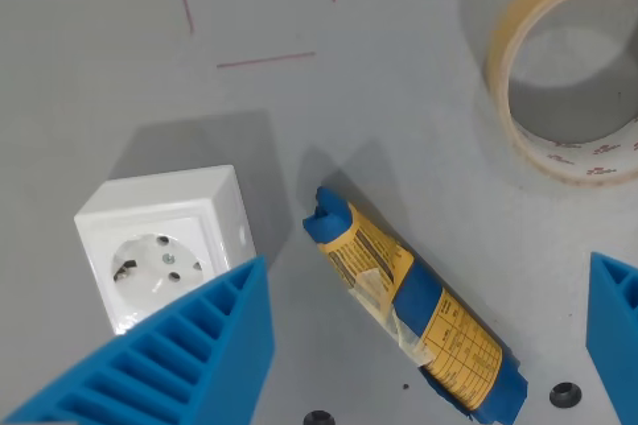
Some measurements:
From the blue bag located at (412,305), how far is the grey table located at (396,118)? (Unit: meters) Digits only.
0.091

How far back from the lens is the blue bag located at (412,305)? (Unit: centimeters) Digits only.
39.4

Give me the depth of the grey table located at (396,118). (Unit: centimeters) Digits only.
37.7

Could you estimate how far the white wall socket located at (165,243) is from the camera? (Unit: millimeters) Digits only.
368

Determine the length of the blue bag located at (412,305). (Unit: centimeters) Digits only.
15.0

